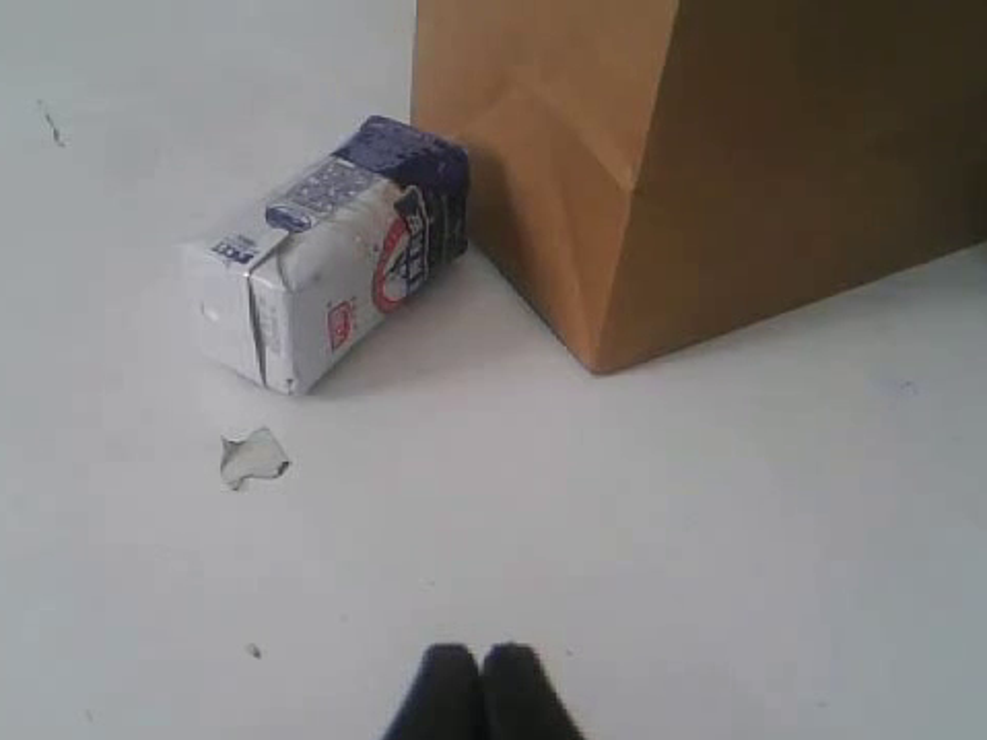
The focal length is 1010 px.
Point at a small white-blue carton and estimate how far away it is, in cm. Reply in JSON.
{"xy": [324, 281], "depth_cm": 30.6}
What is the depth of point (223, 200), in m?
0.408
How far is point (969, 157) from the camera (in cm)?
36.3
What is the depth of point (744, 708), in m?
0.260
